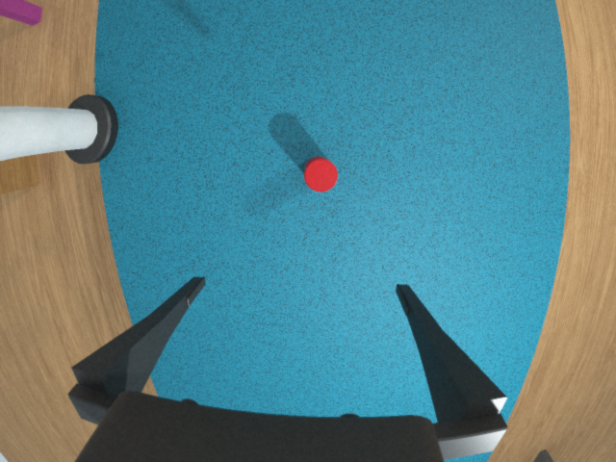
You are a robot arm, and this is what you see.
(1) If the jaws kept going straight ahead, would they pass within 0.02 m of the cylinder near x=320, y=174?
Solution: Nope.
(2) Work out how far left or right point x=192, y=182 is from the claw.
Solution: 0.144 m left.
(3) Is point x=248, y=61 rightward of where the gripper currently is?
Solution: Nope.
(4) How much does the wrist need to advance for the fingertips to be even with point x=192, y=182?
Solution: 0.219 m.
